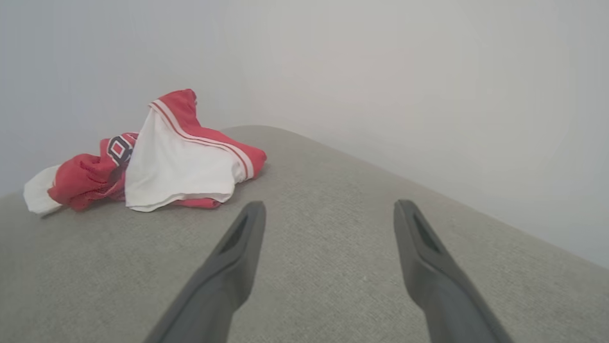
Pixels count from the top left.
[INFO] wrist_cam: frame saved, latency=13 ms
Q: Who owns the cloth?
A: The photo can't tell us who owns it.
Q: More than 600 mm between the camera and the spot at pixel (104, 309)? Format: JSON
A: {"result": false}
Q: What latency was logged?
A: 13 ms
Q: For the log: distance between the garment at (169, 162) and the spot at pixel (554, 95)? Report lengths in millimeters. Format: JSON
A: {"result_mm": 495}
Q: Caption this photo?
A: A crumpled red and white cloth lies on a grey surface in front of a gripper.
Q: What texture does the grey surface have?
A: It has a fine, speckled texture.
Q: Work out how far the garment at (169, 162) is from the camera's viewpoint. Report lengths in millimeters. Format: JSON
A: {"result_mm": 381}
